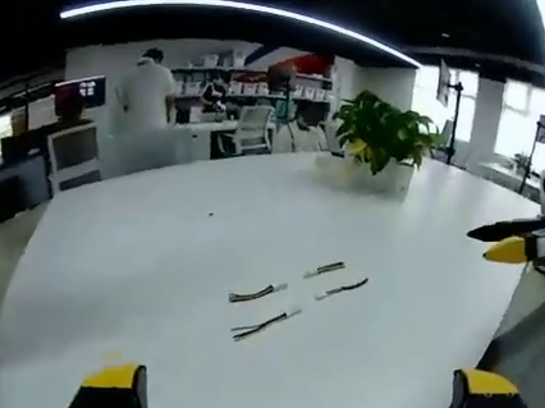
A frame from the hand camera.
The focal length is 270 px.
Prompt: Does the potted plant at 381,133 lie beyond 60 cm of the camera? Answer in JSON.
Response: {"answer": true}

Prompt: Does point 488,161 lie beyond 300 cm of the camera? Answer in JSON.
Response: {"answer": true}

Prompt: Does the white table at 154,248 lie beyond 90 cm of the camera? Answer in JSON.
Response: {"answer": false}

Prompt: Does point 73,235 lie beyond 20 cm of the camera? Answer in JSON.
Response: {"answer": true}

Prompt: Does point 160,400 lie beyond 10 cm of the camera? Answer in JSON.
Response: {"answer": true}

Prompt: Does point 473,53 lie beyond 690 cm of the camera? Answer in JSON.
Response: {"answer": false}

